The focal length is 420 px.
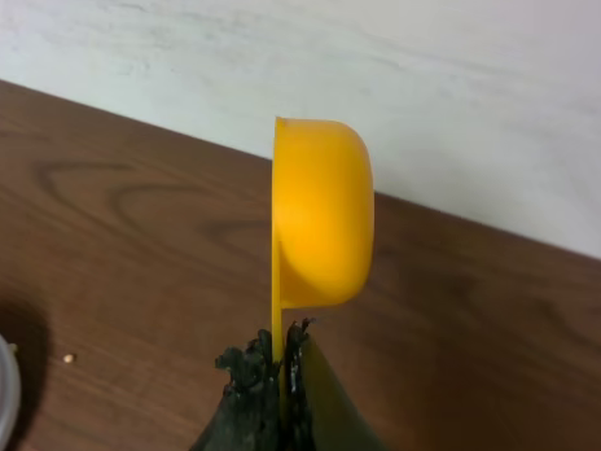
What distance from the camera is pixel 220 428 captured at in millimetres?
60

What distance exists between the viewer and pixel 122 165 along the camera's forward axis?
432mm

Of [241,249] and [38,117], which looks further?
[38,117]

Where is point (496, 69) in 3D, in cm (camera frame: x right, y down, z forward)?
(14.0, -11.2, 31.1)

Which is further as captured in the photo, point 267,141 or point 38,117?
point 38,117

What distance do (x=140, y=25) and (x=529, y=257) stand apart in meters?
0.418

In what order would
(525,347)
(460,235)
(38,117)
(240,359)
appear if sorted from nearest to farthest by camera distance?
(240,359) < (525,347) < (460,235) < (38,117)

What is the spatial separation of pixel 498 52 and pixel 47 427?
0.413m

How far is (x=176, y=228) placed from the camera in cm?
39.2

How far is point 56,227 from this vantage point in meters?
0.381

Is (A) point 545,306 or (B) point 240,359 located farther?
(A) point 545,306

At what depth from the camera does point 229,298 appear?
0.355m

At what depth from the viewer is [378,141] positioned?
15.39 inches

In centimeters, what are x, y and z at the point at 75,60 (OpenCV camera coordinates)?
(-24.1, -17.7, 43.0)

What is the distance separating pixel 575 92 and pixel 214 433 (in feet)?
1.130

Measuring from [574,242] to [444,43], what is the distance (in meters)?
0.237

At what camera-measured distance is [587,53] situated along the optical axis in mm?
287

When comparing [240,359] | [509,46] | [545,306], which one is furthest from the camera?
[545,306]

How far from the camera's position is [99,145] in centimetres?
44.5

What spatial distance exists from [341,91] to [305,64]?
0.126 feet

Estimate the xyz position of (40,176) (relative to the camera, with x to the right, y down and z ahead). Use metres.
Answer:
(-0.268, -0.050, 0.413)

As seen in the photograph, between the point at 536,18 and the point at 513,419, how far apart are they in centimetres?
27.9

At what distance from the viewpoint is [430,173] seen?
0.400m
